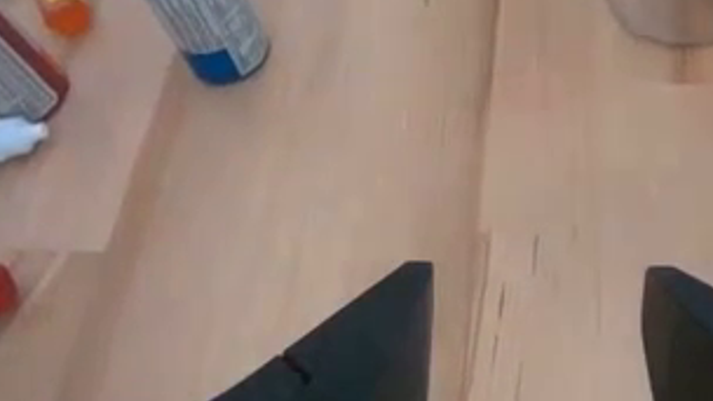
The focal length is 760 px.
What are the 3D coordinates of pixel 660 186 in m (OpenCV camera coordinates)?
(0.109, -0.005, 0.261)

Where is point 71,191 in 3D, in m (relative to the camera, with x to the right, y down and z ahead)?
(-0.110, -0.004, 0.321)

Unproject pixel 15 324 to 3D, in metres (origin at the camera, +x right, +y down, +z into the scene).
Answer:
(-0.120, 0.044, 0.299)

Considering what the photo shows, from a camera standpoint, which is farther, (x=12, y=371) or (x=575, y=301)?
(x=12, y=371)

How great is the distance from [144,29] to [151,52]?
15mm

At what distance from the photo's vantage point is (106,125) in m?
0.334

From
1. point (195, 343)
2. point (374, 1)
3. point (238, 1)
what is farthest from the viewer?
point (374, 1)

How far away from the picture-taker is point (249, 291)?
28.1 cm

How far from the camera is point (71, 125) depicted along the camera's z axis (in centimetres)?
33.8

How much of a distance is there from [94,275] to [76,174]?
1.89 inches

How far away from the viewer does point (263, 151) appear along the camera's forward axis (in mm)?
309

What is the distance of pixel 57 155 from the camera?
0.332 metres

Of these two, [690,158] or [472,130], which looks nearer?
[690,158]

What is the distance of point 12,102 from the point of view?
327 mm

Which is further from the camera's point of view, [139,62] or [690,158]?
[139,62]

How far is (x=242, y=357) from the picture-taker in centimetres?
27.1

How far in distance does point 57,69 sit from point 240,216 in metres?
0.114

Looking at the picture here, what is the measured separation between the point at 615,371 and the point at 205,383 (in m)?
0.136

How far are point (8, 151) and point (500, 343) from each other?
8.27 inches

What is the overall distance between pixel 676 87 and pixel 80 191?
23.7 centimetres

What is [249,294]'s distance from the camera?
28.1 centimetres

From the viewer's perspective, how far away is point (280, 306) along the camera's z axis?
0.906ft

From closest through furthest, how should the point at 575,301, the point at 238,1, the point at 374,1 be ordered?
the point at 575,301
the point at 238,1
the point at 374,1
